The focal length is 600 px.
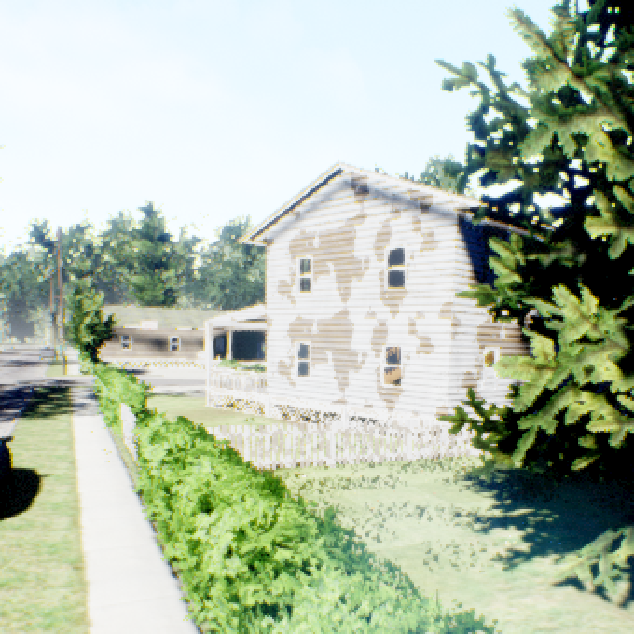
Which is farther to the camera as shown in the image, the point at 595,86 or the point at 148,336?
the point at 148,336

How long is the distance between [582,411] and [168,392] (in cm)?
3460

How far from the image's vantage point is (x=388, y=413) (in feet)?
71.3

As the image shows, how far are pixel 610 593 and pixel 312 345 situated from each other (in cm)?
1819

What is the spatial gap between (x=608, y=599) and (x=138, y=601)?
650 cm

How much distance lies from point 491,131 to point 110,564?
8320 millimetres

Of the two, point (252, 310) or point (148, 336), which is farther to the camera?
point (148, 336)

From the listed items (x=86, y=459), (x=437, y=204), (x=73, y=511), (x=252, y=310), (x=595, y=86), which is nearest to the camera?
(x=595, y=86)

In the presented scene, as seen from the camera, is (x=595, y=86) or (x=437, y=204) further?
(x=437, y=204)

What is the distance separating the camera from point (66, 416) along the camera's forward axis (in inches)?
1003

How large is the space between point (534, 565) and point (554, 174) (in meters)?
5.95

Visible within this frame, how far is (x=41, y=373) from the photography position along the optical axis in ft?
178

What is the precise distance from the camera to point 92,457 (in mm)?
16929

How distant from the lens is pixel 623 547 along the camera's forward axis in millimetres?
7859

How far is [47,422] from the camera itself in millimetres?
23734

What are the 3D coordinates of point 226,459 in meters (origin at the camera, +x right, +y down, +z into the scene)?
(-1.41, 2.28, 9.28)

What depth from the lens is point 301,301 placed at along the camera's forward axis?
2592cm

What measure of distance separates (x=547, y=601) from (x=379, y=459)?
10.2 m

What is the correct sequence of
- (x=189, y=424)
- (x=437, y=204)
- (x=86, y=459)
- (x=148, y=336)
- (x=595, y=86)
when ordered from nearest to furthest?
1. (x=595, y=86)
2. (x=189, y=424)
3. (x=86, y=459)
4. (x=437, y=204)
5. (x=148, y=336)

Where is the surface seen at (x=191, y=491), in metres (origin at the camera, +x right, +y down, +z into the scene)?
(-1.57, 2.22, 7.38)

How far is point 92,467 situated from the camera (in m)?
15.7

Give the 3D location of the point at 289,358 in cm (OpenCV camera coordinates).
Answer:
(-112, 198, 2632)

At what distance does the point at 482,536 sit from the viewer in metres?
10.4
